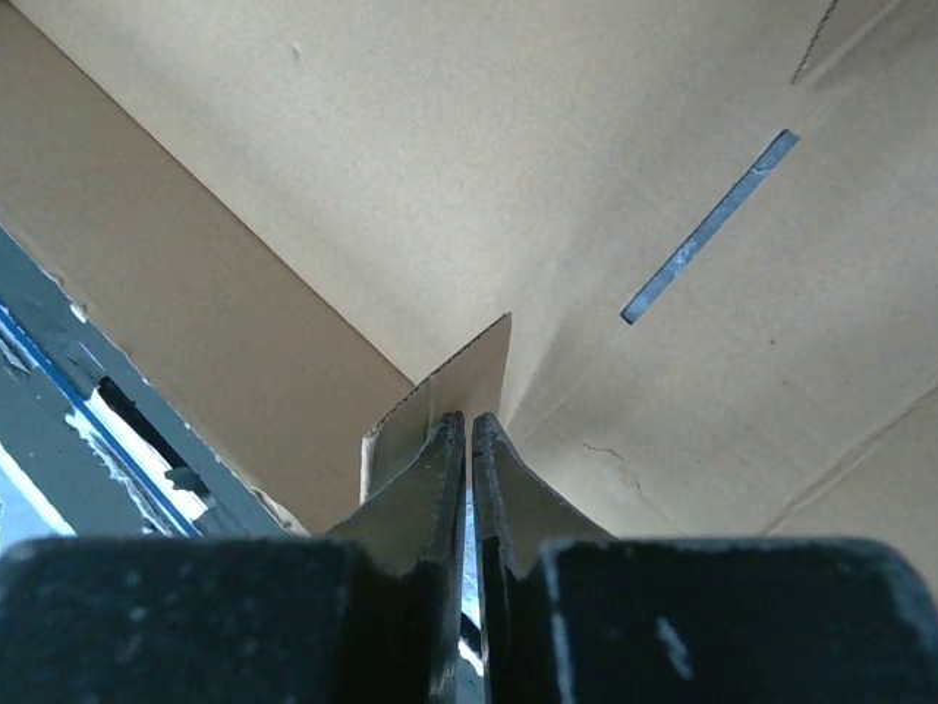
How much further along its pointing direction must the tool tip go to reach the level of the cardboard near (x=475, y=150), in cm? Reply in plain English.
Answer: The forward offset of the cardboard near (x=475, y=150) from the gripper's fingertips along the approach axis is 7.5 cm.
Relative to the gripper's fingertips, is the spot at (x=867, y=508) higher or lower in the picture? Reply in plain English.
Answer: In the picture, the spot at (x=867, y=508) appears lower than the gripper's fingertips.
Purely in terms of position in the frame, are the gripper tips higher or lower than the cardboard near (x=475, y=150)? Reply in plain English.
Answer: In the frame, the gripper tips appear lower than the cardboard near (x=475, y=150).
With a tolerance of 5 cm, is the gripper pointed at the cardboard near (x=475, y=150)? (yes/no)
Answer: yes
